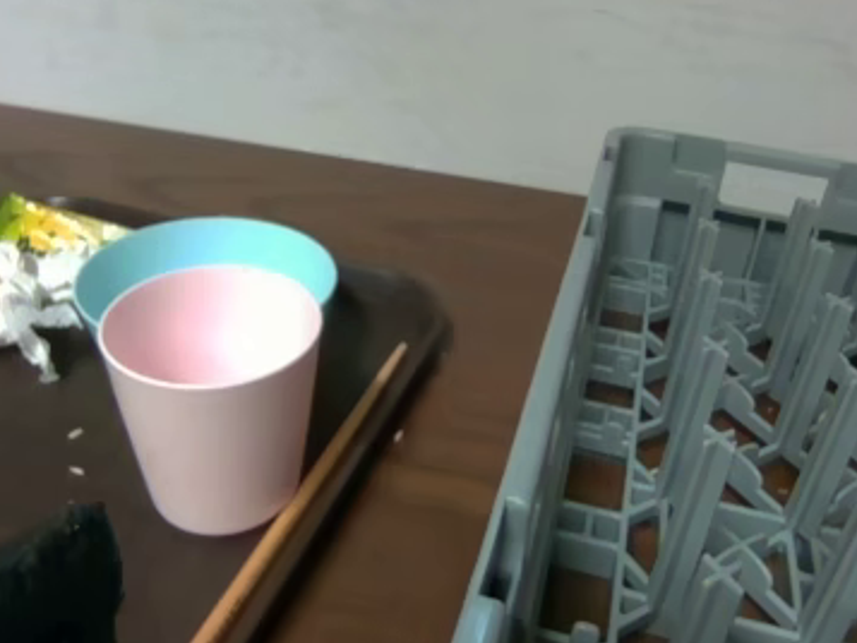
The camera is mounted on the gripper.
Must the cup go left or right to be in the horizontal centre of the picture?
Right
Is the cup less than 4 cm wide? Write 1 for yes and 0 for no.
0
